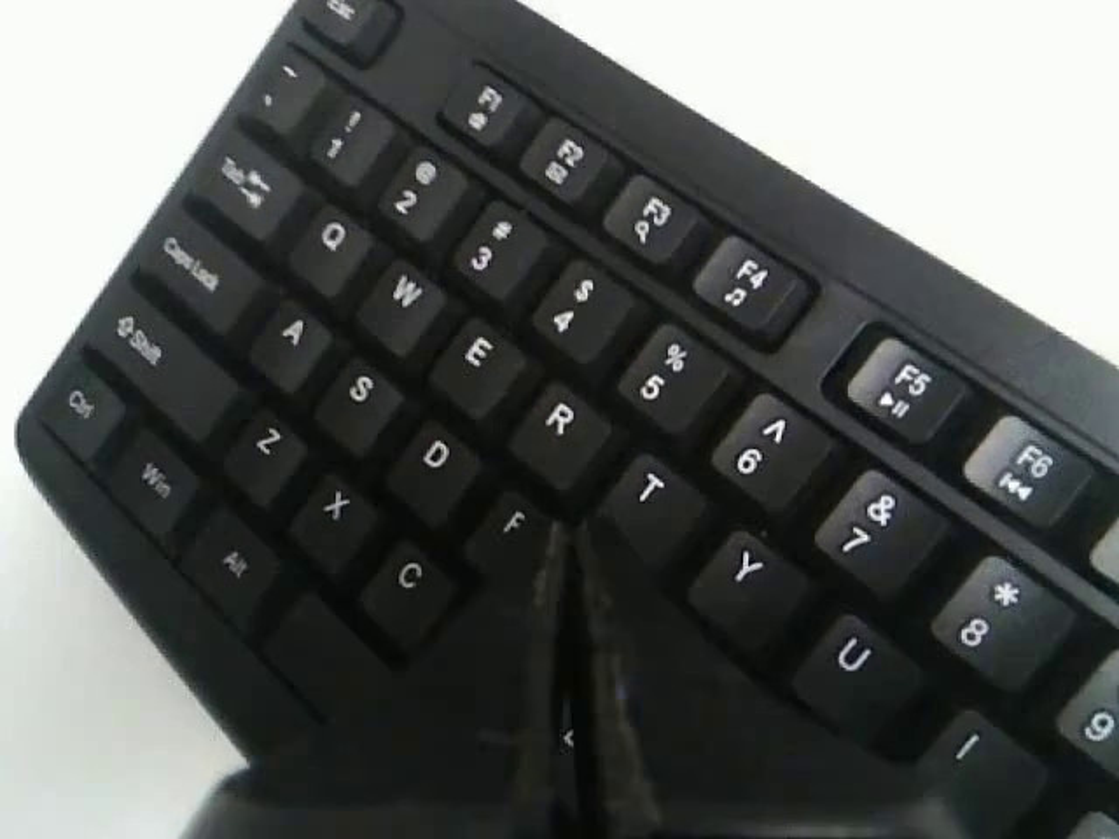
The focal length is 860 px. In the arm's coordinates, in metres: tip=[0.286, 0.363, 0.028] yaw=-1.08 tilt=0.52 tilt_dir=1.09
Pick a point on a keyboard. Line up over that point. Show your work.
Keyboard: pixel (439, 298)
Where the gripper would land: (604, 600)
Gap right in the image ≈ -0.032 m
Gap up in the image ≈ 0.051 m
Image right, in the arm's axes = (cos(yaw), sin(yaw)) = (cos(-1.08), sin(-1.08)) = (0.471, -0.882)
Image up, in the arm's axes = (-sin(yaw), cos(yaw)) = (0.882, 0.471)
Move = gap right × image right + gap up × image up = -0.032 × (0.471, -0.882) + 0.051 × (0.882, 0.471) = (0.030, 0.052) m
New position = tip + move = (0.286, 0.363) + (0.030, 0.052) = (0.316, 0.415) m
Distance to move = √(0.030² + 0.052²) = 0.060 m
Lined up before the move (within 0.02 m)? 0.060 ≥ 0.02, so no
